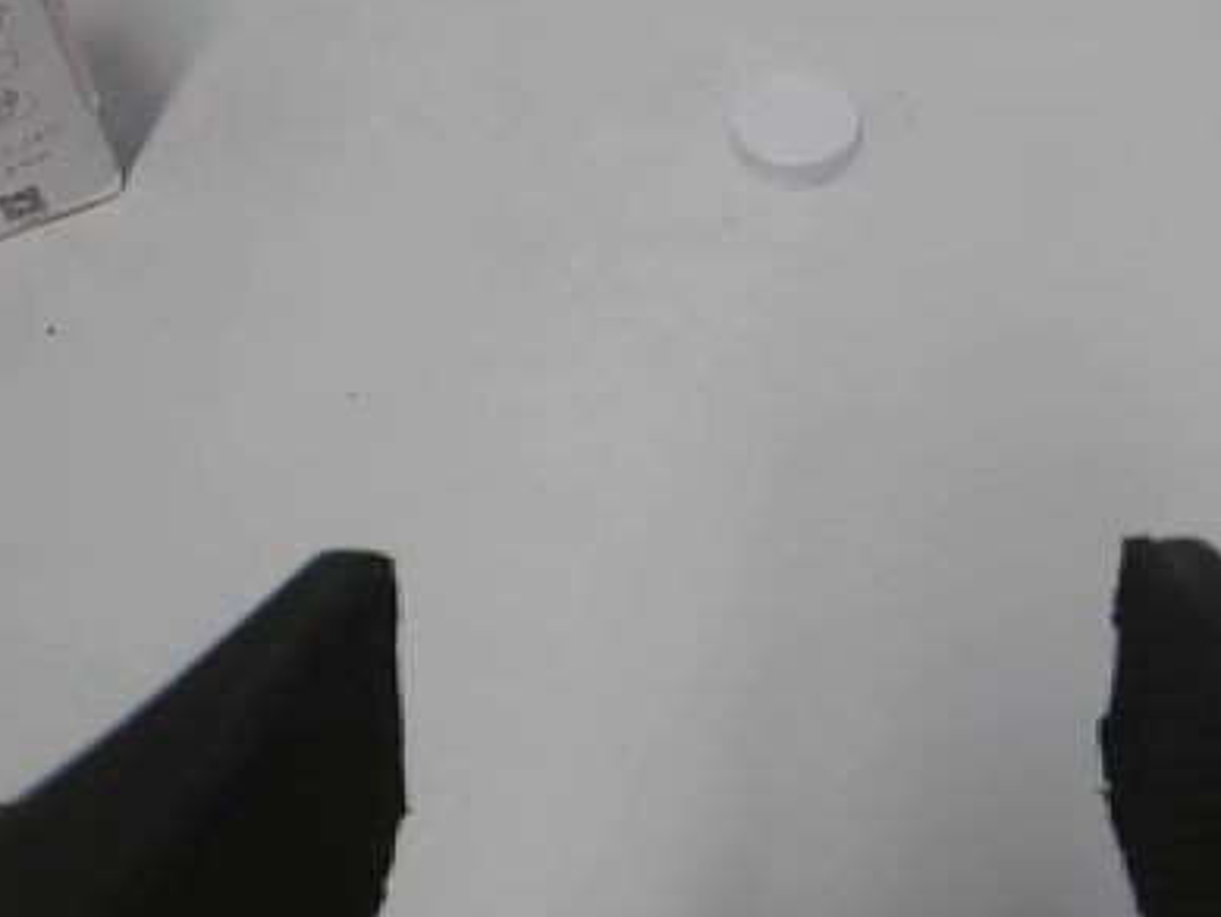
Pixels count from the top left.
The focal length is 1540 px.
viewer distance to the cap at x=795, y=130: 46 cm
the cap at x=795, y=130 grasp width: 4 cm
